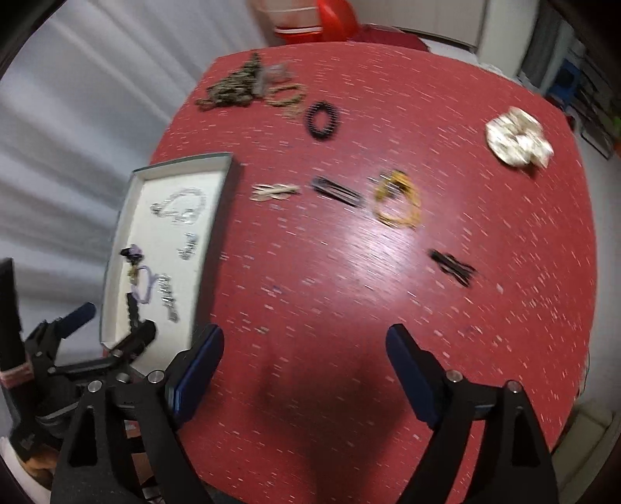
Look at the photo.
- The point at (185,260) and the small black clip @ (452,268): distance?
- 297 mm or so.
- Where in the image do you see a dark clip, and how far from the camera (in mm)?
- (336,191), 238 mm
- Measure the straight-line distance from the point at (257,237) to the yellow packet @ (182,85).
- I don't see any yellow packet in this image.
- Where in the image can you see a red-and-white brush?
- No red-and-white brush in view, so I can't say.
